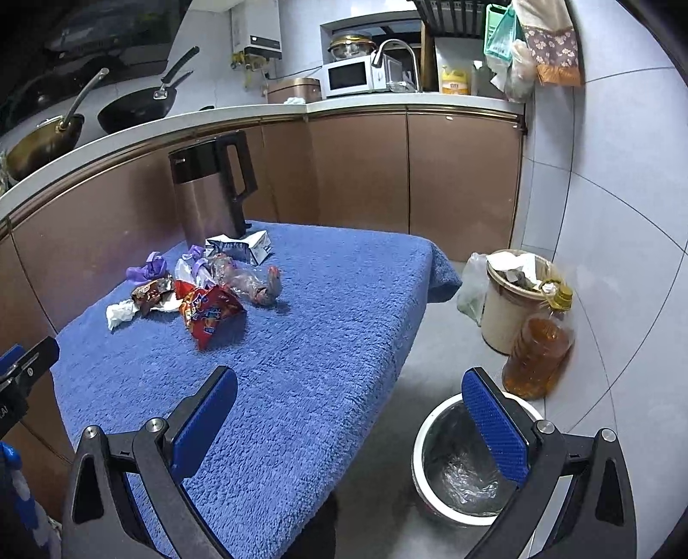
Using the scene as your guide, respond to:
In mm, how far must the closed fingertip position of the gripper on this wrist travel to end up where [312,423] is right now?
98

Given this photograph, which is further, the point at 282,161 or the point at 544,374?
the point at 282,161

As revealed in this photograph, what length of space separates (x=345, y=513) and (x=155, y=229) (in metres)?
0.814

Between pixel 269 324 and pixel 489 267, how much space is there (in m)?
0.654

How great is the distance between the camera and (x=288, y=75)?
1.304 m

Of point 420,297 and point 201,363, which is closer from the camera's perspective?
point 201,363

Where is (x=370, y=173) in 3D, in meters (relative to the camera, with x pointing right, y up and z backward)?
(0.089, 0.500, -1.041)

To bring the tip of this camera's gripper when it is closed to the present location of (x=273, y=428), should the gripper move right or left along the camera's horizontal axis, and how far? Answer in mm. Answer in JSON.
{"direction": "left", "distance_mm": 63}

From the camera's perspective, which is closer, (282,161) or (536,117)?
(536,117)

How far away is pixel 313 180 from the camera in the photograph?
3.790ft

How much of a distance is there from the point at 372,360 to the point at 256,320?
15.2cm

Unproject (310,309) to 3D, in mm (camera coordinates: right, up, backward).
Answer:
(-47, -20, -320)

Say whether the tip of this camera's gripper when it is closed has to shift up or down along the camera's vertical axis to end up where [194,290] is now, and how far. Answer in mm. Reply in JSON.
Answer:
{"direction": "up", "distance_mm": 40}

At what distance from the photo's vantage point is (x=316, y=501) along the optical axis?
150 mm

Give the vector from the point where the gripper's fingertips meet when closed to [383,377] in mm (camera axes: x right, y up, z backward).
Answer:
(33, -47, -122)

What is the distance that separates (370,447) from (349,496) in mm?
144

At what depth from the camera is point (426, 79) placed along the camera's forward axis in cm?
106.4

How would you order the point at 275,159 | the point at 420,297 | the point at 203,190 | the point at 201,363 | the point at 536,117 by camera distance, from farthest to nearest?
the point at 275,159, the point at 536,117, the point at 203,190, the point at 420,297, the point at 201,363

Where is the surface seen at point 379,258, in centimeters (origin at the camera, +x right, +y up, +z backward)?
(4.6, 5.4, -41.1)

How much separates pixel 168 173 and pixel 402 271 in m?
0.623

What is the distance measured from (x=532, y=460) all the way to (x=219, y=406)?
11.1cm

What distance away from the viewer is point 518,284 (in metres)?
0.702

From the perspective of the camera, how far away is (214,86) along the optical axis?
0.984 m

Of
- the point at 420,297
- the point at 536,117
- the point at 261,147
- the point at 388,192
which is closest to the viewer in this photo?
the point at 420,297

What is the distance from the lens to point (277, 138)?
87.3 cm

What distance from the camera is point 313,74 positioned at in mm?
1262

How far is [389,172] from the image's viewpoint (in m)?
1.004
